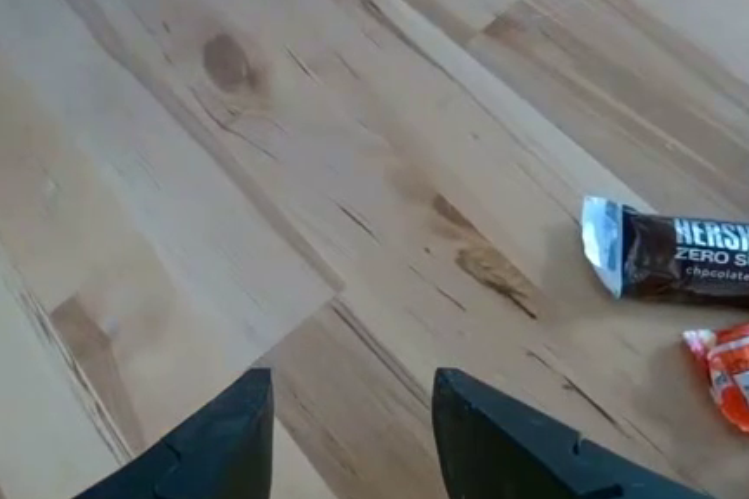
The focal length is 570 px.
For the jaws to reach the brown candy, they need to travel 3.9in right, 0.4in up and 2.1in forward.
